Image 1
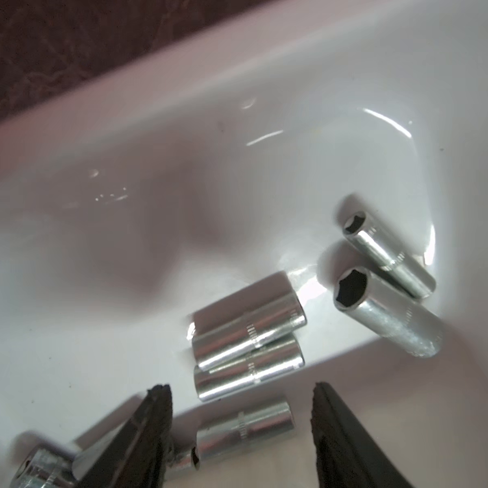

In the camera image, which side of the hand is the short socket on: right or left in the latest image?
right
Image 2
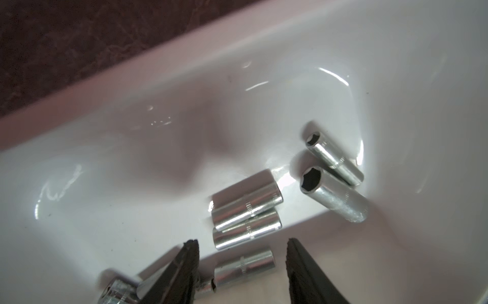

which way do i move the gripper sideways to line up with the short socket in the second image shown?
right
